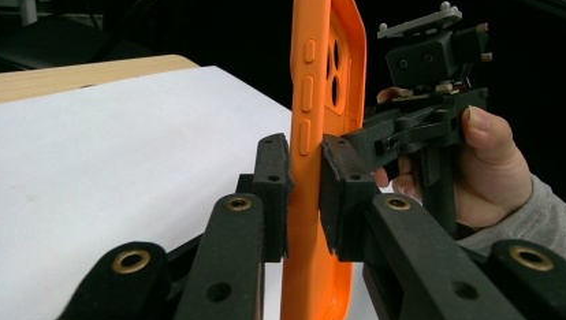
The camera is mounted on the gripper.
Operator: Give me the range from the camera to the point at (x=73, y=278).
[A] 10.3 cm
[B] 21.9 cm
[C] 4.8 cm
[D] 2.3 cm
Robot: B
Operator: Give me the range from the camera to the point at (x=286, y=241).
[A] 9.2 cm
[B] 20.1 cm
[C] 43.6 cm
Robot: A
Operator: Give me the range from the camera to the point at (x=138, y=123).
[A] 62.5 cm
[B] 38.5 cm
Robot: B
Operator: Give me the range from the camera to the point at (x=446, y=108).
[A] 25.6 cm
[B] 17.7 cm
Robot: B
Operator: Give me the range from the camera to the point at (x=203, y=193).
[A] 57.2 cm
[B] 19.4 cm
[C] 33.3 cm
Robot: C
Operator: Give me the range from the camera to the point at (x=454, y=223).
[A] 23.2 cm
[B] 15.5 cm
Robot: A
